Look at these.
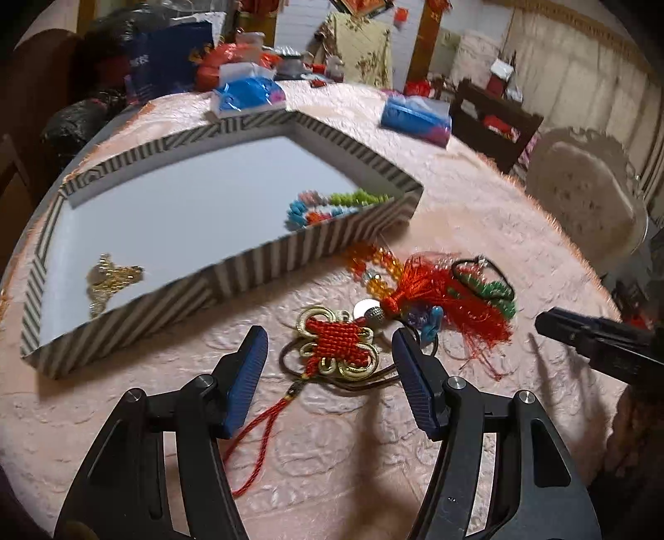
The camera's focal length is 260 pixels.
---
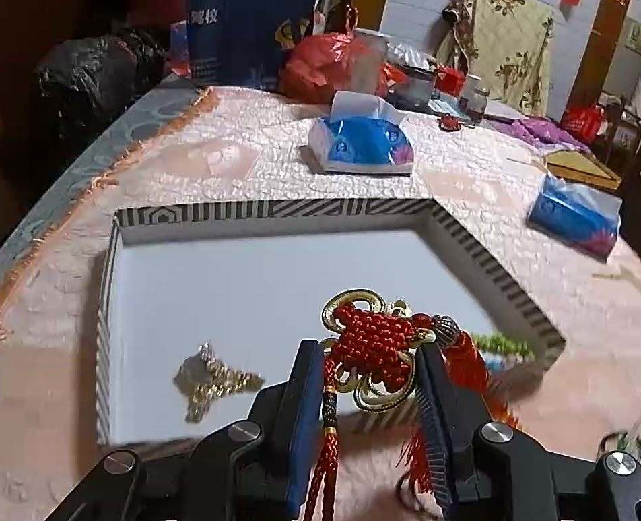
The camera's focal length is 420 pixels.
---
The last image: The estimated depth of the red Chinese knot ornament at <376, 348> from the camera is 12 centimeters.
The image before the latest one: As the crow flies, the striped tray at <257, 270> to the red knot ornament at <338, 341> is 6 centimeters.
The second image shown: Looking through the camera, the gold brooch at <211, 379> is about 25 centimeters away.
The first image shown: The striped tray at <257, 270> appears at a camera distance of 15 centimeters.
